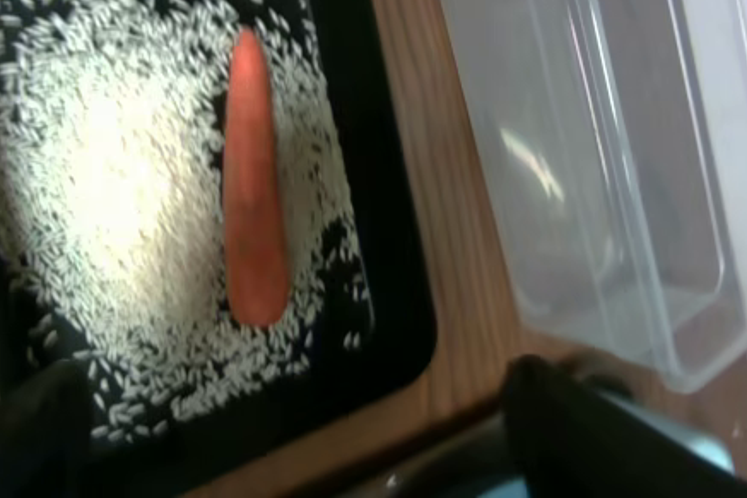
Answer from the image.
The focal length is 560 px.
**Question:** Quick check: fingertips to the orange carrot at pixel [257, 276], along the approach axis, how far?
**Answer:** 0.131 m more.

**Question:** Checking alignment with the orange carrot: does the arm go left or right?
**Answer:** It's left for the orange carrot.

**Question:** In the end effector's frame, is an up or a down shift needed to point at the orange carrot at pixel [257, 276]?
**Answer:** Move down.

